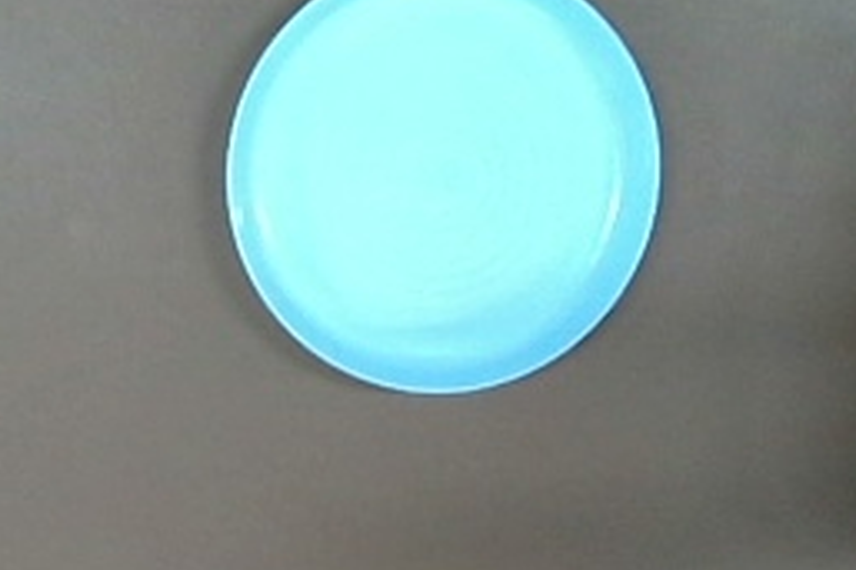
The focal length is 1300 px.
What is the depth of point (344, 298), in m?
0.579
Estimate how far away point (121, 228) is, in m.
0.576
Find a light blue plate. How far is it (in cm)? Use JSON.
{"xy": [444, 161], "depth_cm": 56.7}
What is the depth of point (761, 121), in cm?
56.7
